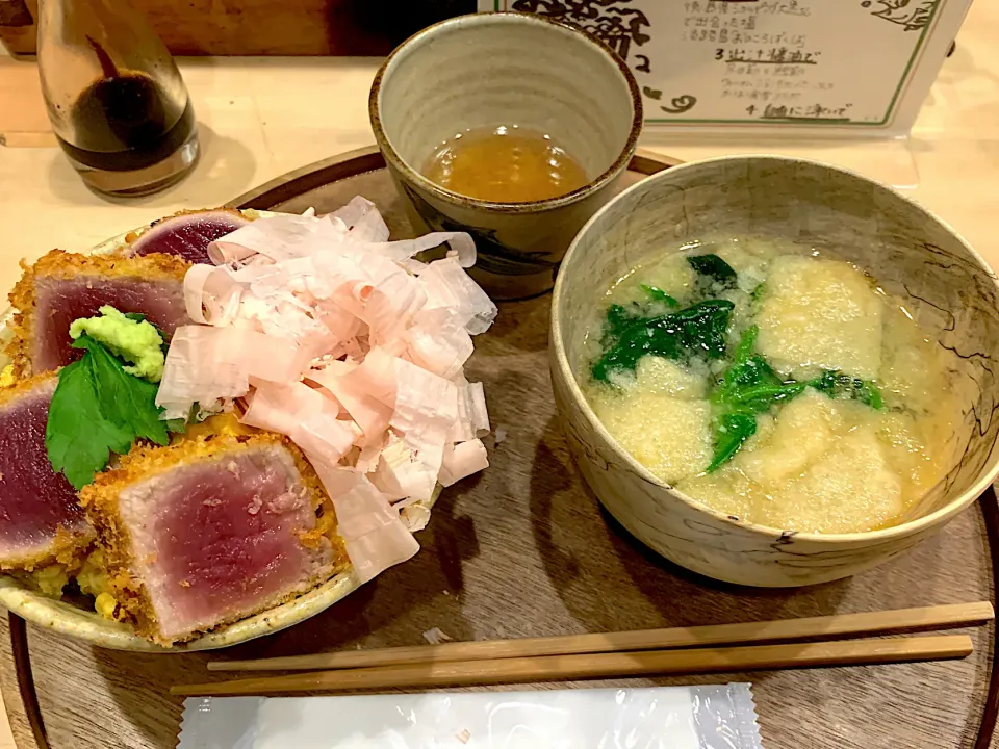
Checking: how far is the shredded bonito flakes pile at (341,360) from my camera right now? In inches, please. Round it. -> Approximately 14 in.
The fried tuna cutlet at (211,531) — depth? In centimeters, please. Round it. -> Approximately 32 cm.
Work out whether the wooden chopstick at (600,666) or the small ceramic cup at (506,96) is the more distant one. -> The small ceramic cup.
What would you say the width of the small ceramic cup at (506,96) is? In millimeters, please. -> Approximately 85 mm.
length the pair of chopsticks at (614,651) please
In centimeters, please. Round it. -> Approximately 23 cm.
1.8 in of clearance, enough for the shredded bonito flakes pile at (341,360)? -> No.
